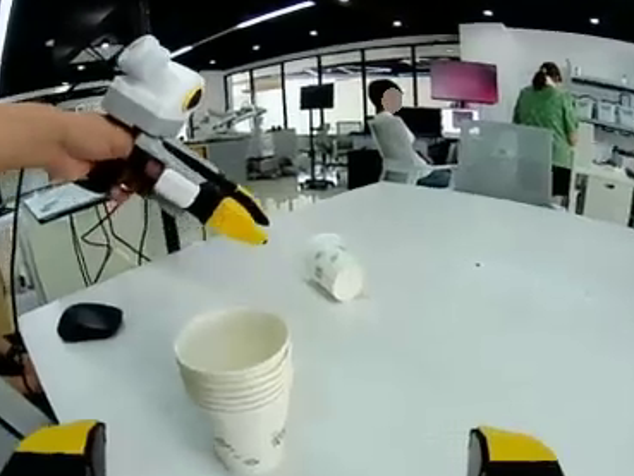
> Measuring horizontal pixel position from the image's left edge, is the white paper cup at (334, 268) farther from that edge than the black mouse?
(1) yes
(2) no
(1) yes
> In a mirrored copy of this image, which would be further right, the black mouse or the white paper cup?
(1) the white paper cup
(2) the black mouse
(2) the black mouse
